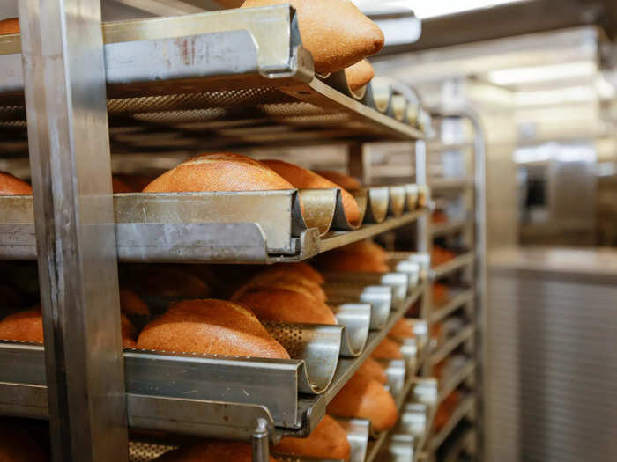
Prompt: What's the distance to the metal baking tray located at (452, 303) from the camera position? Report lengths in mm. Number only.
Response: 2794

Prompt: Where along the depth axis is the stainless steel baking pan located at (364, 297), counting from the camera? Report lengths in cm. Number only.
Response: 183.0

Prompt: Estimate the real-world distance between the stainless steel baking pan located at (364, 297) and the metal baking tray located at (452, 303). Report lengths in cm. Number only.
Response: 104.1

